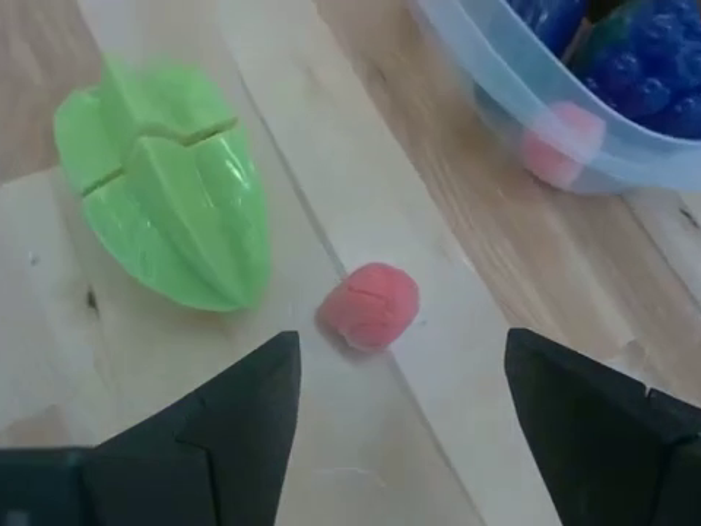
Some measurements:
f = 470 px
Say the depth of the light green ribbed fruit near [168, 184].
12.5 cm
Please tell me the depth of pixel [310, 474] as seen from the camera.
14.1 cm
At what distance from the camera does pixel [698, 371] appear?
17.5 cm
Compare the depth of pixel [129, 405] and pixel [433, 230]. Which is farther?
pixel [433, 230]
How far into the scene is pixel [577, 290], counting from the camera?
17.7 cm
dist the light green ribbed fruit near [168, 184] to pixel [310, 474]?
9.3 cm
camera to pixel [638, 306] distance pls
18.0 cm
